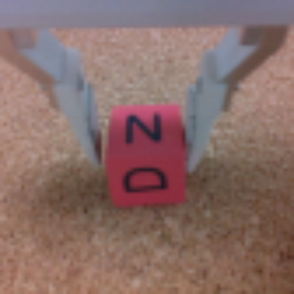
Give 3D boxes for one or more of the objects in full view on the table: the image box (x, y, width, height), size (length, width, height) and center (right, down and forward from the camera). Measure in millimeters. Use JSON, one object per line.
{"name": "red letter cube", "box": [105, 105, 81, 101], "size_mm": [39, 36, 33], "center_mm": [0, 4, 181]}

